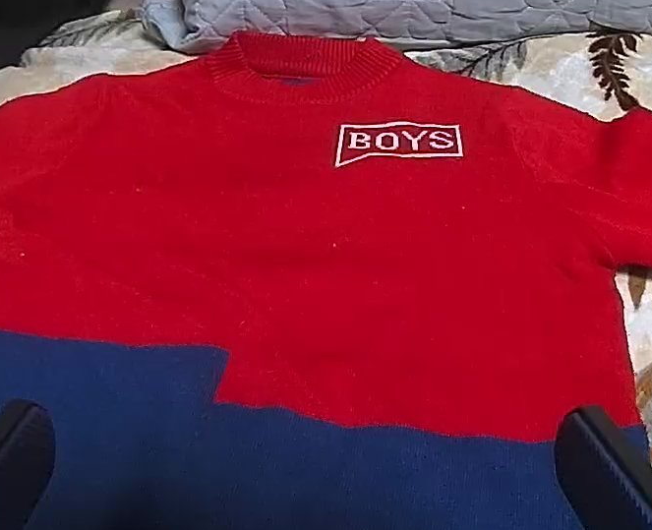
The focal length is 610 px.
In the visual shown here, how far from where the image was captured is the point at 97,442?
0.258 meters

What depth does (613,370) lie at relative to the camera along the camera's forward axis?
0.277 m

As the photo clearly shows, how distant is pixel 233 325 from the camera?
30.8cm

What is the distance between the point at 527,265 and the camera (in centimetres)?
32.8

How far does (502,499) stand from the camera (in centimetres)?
23.7

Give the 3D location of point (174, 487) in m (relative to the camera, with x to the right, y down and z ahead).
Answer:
(-0.065, 0.098, 0.245)

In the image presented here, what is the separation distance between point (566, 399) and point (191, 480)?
0.178 meters

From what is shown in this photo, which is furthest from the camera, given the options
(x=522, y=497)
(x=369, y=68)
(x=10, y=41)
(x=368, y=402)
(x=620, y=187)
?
(x=10, y=41)

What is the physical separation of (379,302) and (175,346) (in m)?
0.108

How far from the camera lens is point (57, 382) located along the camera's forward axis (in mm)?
280

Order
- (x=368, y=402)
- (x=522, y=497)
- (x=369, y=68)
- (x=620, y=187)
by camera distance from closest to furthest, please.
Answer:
(x=522, y=497) → (x=368, y=402) → (x=620, y=187) → (x=369, y=68)

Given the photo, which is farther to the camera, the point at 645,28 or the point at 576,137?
the point at 645,28

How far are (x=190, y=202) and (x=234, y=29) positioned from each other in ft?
0.592

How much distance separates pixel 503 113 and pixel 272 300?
0.226m

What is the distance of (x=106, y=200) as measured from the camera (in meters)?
0.374

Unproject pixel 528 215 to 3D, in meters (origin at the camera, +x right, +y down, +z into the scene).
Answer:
(0.125, -0.029, 0.353)

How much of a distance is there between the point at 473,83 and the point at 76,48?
0.372 metres

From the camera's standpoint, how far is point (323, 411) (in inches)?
10.71

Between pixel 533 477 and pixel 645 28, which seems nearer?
pixel 533 477

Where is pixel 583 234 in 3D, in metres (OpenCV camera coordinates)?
(0.156, -0.016, 0.339)

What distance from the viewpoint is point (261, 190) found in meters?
0.379

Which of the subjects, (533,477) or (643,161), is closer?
(533,477)

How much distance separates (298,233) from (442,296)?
0.093 m
